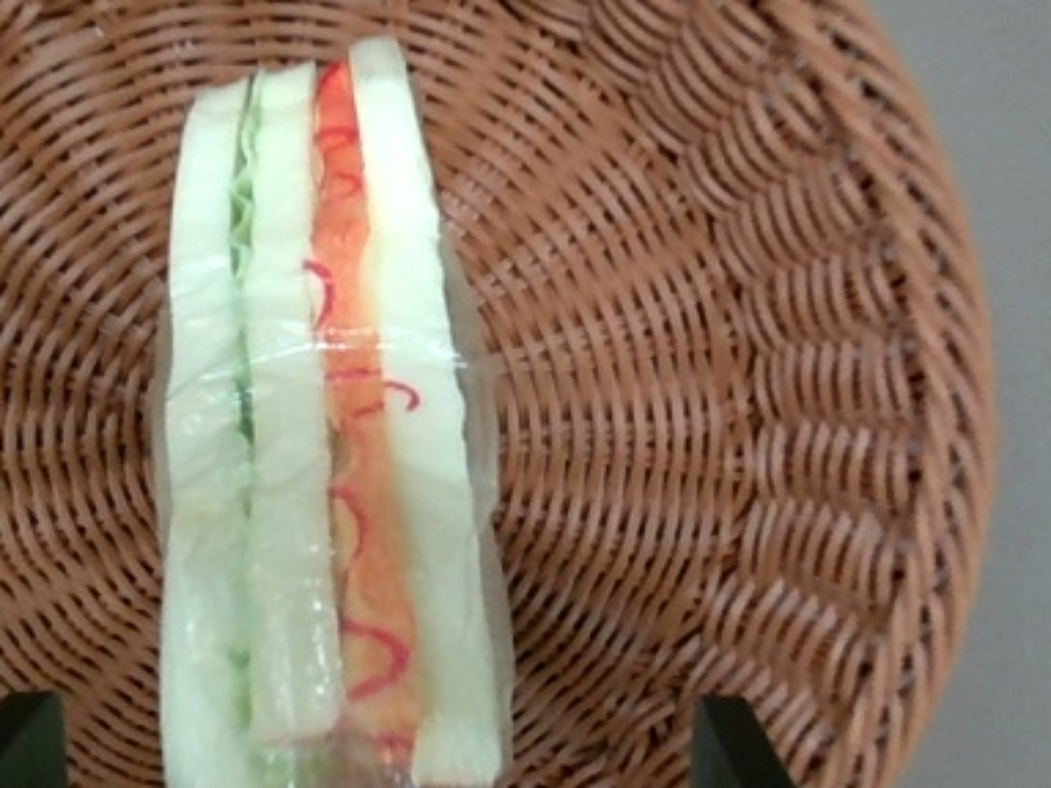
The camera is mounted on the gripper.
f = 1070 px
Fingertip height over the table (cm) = 11
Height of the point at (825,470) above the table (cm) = 3
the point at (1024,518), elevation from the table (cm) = 0
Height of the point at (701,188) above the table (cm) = 2
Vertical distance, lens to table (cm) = 26
